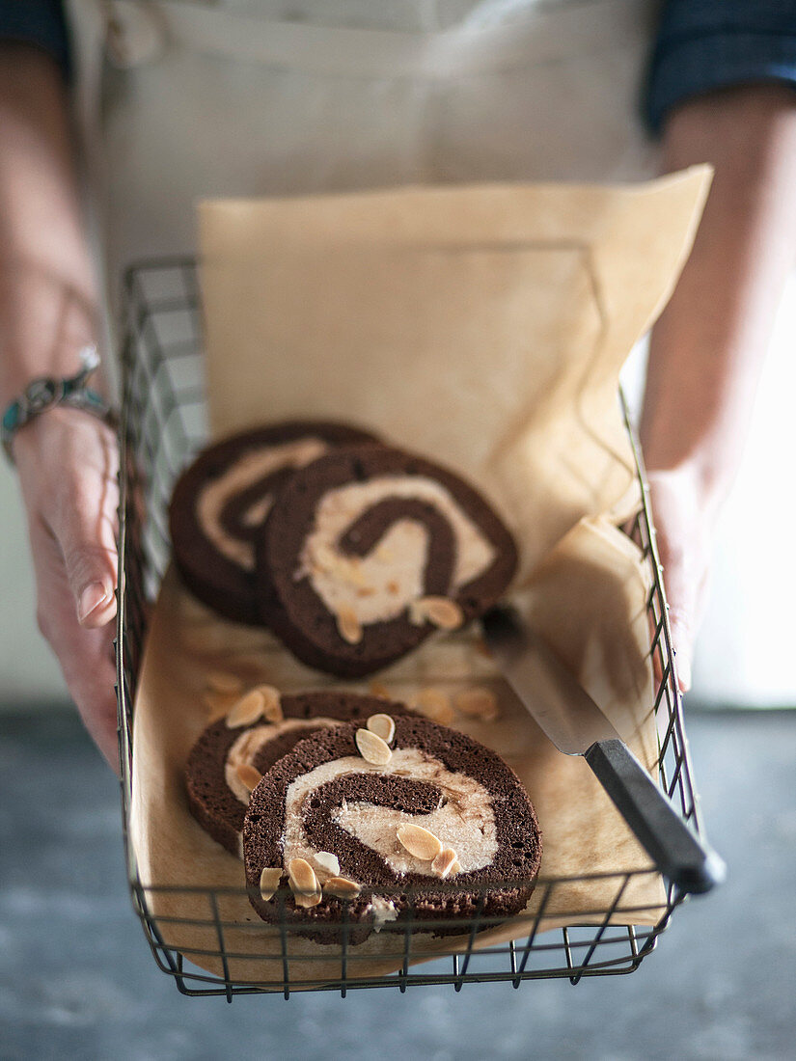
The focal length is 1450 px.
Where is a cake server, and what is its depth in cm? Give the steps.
Position in the image: (598, 750)
Edge pixels: (488, 612), (709, 890)
Apparent size = sqrt((709 - 488)^2 + (890 - 612)^2) = 355 px
Real size ≈ 11.4 cm
Distance from the camera = focal length * real size / apparent size = 1450 * 11.4 / 355 = 46.6 cm
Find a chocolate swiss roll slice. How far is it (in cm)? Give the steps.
Position in the image: (390, 830)
Edge pixels: (243, 837), (538, 827)
Apparent size = sqrt((538 - 243)^2 + (837 - 827)^2) = 295 px
Real size ≈ 9.4 cm
Distance from the camera = focal length * real size / apparent size = 1450 * 9.4 / 295 = 46.2 cm
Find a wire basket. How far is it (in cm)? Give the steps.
Position in the image: (144, 565)
Edge pixels: (127, 274), (536, 974)
Apparent size = sqrt((536 - 127)^2 + (974 - 274)^2) = 811 px
Real size ≈ 31.2 cm
Distance from the camera = focal length * real size / apparent size = 1450 * 31.2 / 811 = 55.8 cm
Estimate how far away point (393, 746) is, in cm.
49.0
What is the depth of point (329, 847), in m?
0.46
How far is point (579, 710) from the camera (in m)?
0.49
